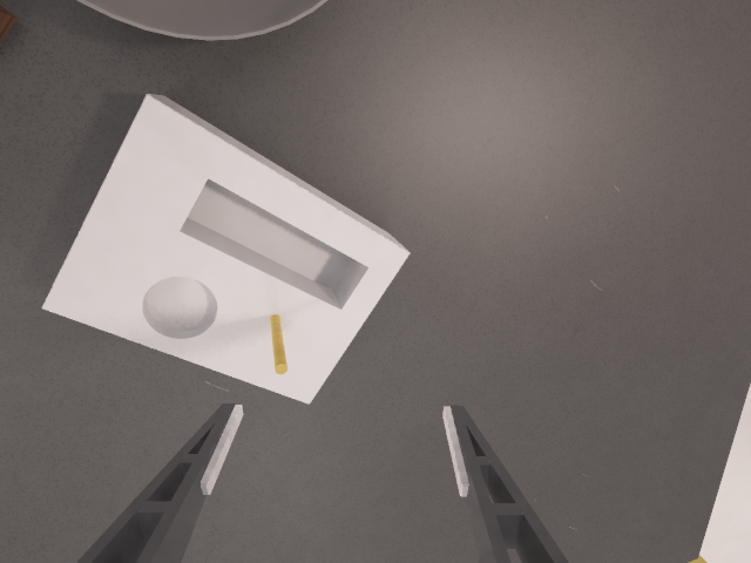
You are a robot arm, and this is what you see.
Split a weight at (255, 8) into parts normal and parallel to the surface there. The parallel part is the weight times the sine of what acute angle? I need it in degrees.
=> 53 degrees.
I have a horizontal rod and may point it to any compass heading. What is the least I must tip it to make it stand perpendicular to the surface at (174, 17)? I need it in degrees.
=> 32 degrees.
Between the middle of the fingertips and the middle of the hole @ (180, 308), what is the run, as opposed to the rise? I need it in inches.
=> 2.5 inches.
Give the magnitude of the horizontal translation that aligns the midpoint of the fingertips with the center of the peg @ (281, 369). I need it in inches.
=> 0.8 inches.
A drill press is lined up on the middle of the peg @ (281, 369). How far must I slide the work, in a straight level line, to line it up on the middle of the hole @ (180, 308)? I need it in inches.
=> 1.8 inches.
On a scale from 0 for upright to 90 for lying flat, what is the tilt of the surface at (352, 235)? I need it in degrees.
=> 90 degrees.
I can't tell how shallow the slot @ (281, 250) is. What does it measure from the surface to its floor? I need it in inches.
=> 1.1 inches.
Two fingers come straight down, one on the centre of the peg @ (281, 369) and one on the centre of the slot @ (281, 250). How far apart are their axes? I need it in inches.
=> 1.5 inches.
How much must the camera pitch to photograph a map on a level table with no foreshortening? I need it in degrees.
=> 27 degrees.
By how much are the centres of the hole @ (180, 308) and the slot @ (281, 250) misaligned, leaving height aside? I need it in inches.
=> 2.2 inches.
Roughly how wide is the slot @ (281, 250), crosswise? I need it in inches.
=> 1.1 inches.
